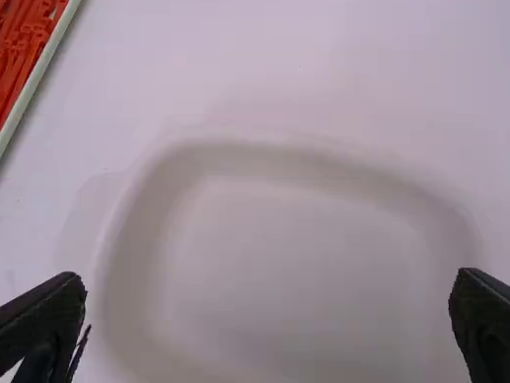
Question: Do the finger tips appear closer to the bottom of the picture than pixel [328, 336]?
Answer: No

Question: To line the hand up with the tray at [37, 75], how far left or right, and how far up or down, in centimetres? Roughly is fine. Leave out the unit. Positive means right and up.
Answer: -17, 0

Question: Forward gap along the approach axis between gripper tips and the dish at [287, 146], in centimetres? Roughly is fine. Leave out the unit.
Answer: 12

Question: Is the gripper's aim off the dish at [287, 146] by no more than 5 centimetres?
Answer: Yes

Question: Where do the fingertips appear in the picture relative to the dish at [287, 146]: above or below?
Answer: Below

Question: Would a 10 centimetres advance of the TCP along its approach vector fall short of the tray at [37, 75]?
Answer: Yes

